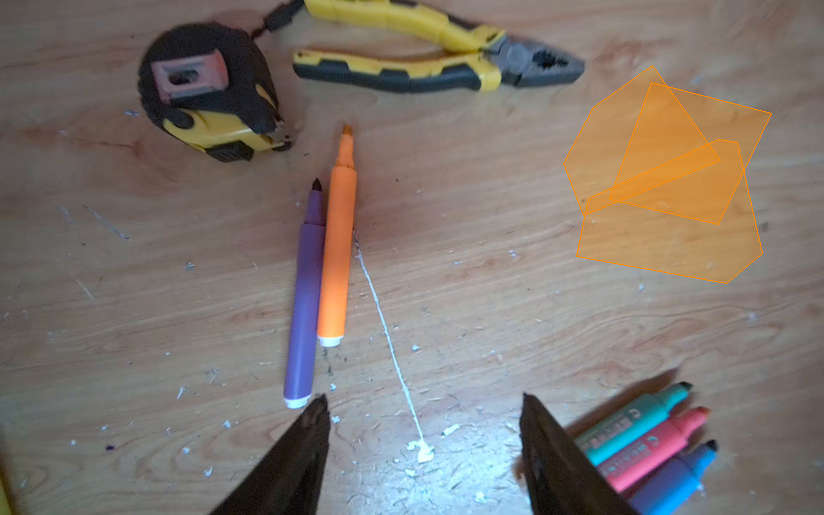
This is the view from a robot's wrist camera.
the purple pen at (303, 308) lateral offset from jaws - 0.06 m to the left
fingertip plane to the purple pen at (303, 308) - 0.07 m
